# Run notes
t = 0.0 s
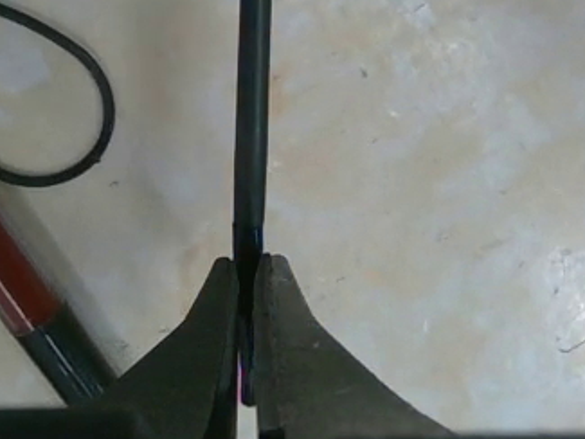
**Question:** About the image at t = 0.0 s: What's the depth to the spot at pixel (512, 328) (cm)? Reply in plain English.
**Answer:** Somewhere near 21.8 cm.

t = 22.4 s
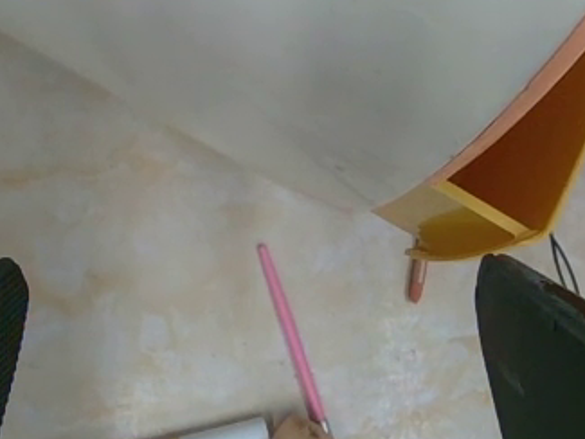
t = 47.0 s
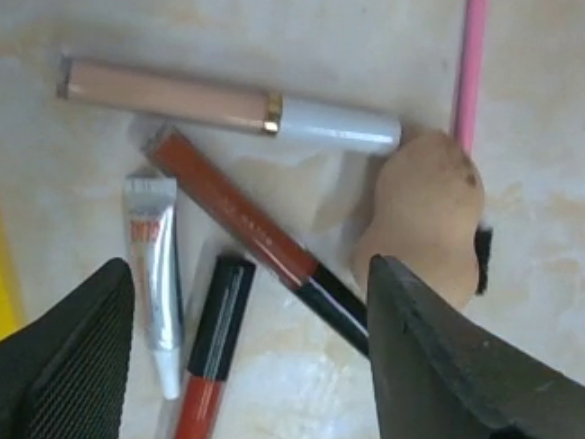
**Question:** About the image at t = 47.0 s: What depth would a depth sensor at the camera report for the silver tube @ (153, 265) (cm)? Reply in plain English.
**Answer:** Roughly 23.6 cm from the viewpoint.

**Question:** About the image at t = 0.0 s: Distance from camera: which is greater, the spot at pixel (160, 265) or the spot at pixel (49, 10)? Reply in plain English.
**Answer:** Probably the spot at pixel (160, 265).

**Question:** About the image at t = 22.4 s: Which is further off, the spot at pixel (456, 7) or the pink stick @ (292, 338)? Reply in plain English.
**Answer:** The pink stick @ (292, 338) is farther.

